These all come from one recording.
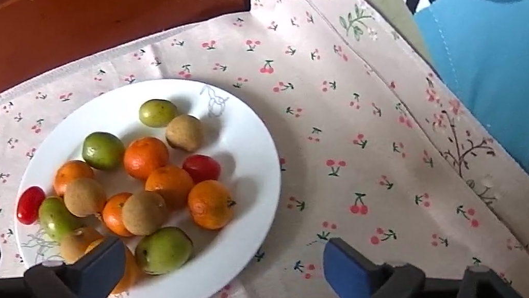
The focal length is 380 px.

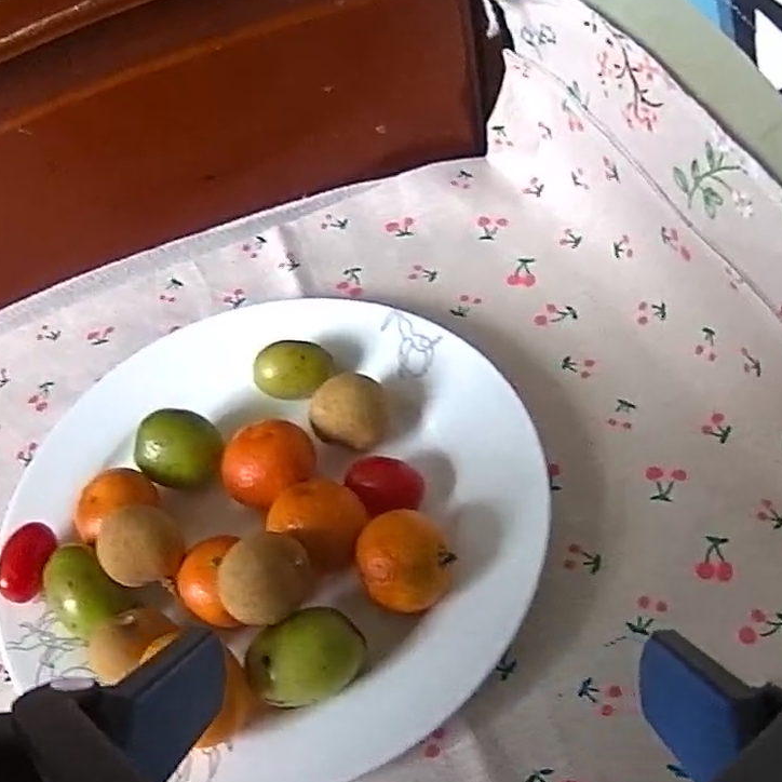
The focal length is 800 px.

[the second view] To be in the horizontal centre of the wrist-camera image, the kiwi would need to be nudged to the right.
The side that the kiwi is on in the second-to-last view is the left.
